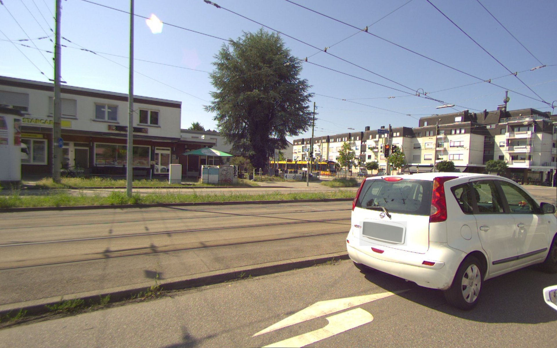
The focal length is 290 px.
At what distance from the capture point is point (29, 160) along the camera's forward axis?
75.1 ft

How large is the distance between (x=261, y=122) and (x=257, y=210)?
29257mm

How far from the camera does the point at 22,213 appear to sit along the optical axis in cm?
755

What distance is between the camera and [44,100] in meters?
21.7

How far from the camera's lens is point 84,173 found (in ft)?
70.4

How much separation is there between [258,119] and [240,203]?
1094 inches

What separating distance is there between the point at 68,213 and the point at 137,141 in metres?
20.7

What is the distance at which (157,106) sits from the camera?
84.3 feet

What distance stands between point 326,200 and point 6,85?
2418 cm

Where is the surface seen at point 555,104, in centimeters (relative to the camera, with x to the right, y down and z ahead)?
(1531, -382, 1593)

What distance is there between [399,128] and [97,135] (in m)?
66.3

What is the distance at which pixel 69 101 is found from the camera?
22521 mm

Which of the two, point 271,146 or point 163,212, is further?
point 271,146

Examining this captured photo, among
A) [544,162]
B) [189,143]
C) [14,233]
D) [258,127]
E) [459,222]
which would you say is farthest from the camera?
[544,162]

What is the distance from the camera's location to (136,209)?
8.98 m

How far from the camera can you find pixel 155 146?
3210cm

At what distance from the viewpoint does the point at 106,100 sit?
77.7ft

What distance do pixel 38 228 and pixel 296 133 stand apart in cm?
3796

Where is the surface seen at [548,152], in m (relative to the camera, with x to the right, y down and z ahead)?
(55.56, -4.67, 59.29)

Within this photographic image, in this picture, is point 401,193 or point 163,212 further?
point 163,212

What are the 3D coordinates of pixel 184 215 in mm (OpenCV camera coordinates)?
(-2801, 1087, 8313)

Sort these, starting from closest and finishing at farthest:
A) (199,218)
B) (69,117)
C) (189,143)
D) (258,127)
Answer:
(199,218)
(69,117)
(189,143)
(258,127)

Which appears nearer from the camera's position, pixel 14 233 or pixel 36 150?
pixel 14 233
